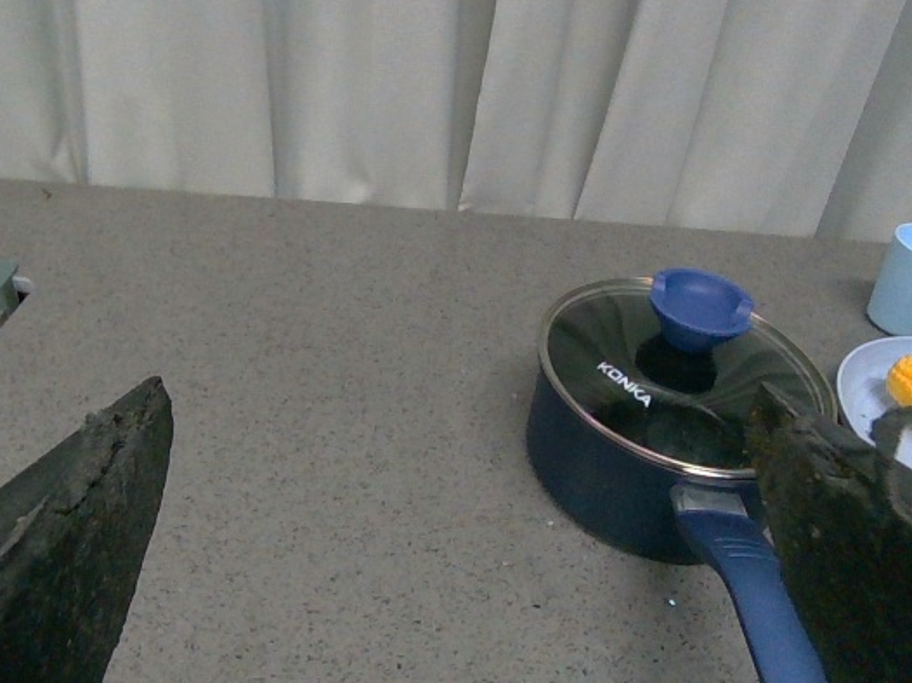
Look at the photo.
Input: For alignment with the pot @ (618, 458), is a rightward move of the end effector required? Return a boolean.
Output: true
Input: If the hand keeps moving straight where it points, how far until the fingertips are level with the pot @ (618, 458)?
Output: 7.5 inches
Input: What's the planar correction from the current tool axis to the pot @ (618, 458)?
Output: right 4.4 inches, down 7.9 inches
